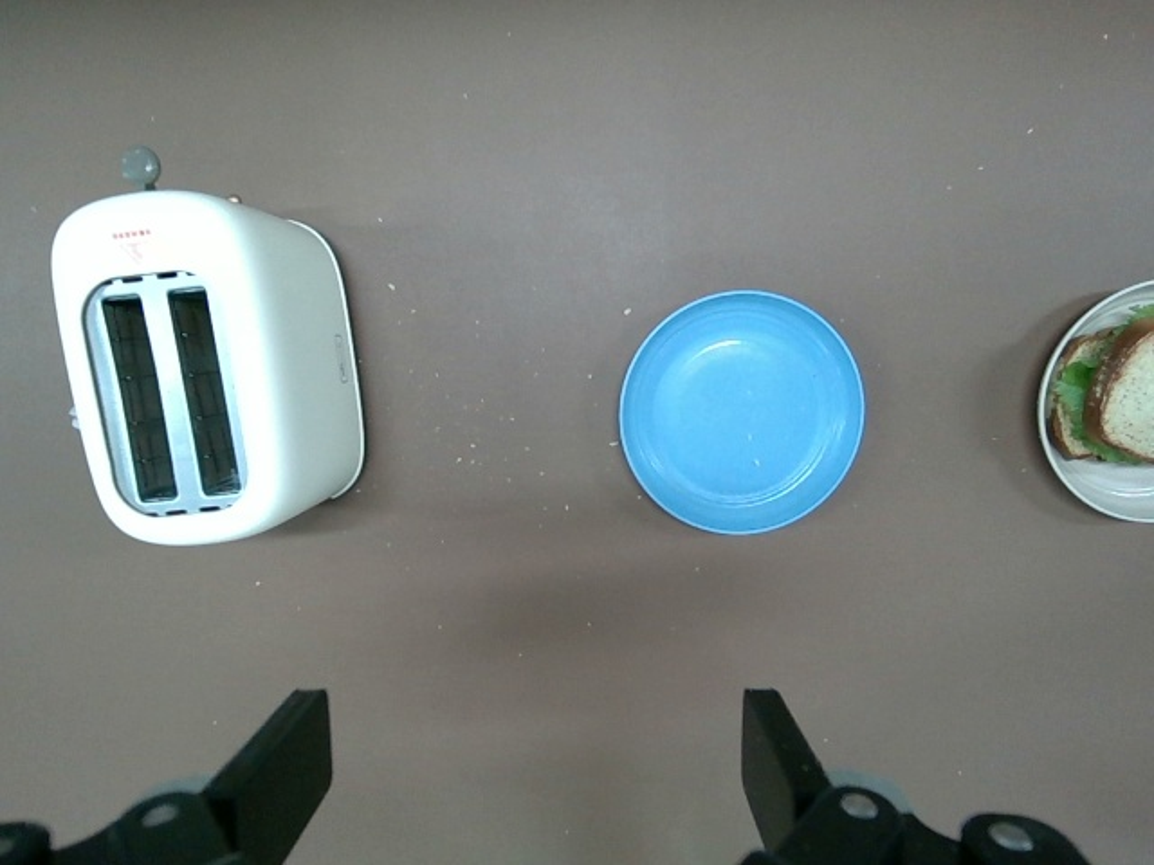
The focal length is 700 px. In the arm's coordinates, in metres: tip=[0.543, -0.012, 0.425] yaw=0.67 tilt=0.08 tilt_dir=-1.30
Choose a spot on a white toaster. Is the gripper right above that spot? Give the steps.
White toaster: pixel (202, 310)
Where the gripper would land: (587, 429)
Offset right in the picture ≈ -0.247 m
Offset up in the picture ≈ 0.102 m
Picture right, in the arm's axes = (cos(yaw), sin(yaw)) = (cos(0.67), sin(0.67)) = (0.784, 0.621)
Picture up, in the arm's axes = (-sin(yaw), cos(yaw)) = (-0.621, 0.784)
Move = offset right · picture right + offset up · picture up = -0.247 · (0.784, 0.621) + 0.102 · (-0.621, 0.784) = (-0.257, -0.073) m
Target = tip + move = (0.543, -0.012) + (-0.257, -0.073) = (0.286, -0.085) m
Distance to move = √((-0.257)² + (-0.073)²) = 0.267 m
Lined up (within 0.02 m)? 0.267 ≥ 0.02, so no
